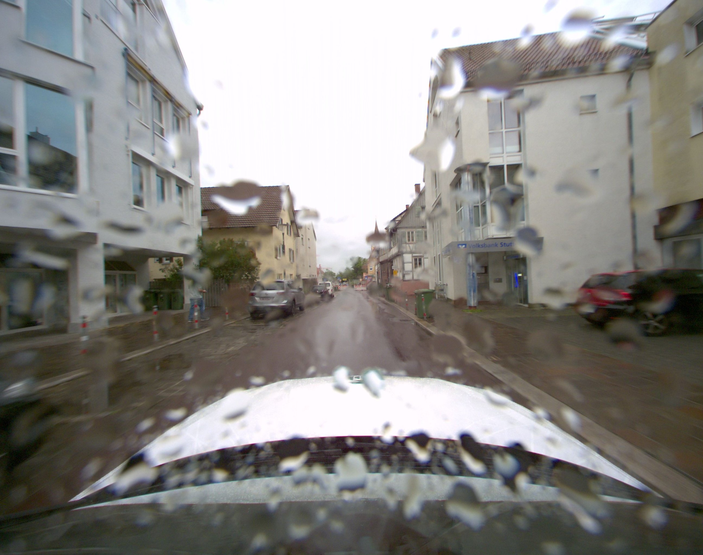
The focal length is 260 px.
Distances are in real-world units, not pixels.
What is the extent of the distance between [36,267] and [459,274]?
16783 millimetres

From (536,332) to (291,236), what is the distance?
1055 inches

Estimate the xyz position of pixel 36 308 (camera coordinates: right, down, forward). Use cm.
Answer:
(-1107, 113, 909)

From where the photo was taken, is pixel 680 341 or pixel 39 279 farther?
pixel 39 279

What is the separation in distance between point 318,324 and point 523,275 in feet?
34.5

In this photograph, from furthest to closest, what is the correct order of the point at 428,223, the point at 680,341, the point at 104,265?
the point at 428,223, the point at 104,265, the point at 680,341

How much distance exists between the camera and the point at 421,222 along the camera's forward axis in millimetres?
25921

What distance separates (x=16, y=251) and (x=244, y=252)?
7.83 metres

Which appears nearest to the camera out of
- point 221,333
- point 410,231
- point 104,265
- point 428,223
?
point 221,333

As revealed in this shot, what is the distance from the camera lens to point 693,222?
29.0 ft

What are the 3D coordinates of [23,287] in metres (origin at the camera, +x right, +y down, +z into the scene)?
(-11.31, 0.40, 8.94)

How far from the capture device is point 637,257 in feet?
33.3

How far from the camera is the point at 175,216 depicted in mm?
12592

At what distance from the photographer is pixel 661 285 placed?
5774 mm

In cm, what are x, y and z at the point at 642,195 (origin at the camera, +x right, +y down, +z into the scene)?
(1110, -309, 1021)

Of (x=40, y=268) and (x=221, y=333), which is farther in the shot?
(x=40, y=268)

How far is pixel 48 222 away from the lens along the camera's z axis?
639 centimetres

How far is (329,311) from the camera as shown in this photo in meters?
12.9

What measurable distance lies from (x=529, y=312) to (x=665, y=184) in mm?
6850

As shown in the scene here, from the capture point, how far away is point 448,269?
14.6 metres

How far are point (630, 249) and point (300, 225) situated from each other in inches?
1209

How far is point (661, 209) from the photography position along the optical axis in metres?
10.0

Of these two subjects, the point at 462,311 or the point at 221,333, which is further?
the point at 462,311
